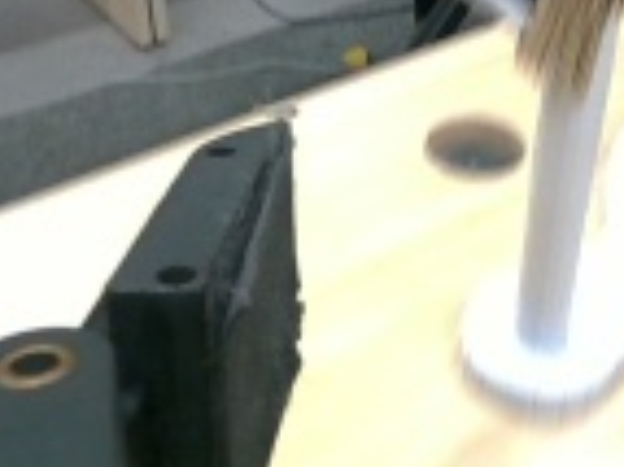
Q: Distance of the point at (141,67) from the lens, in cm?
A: 160.1 centimeters
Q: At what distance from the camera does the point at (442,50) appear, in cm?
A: 53.3 centimeters
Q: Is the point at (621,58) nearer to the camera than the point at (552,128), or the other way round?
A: The point at (552,128)
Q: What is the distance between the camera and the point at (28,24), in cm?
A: 171.2 centimeters
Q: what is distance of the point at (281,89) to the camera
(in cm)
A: 153.8 centimeters
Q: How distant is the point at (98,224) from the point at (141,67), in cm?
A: 122.1 centimeters
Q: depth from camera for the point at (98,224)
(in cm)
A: 42.7 centimeters
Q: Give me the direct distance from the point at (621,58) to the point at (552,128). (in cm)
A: 27.5 centimeters
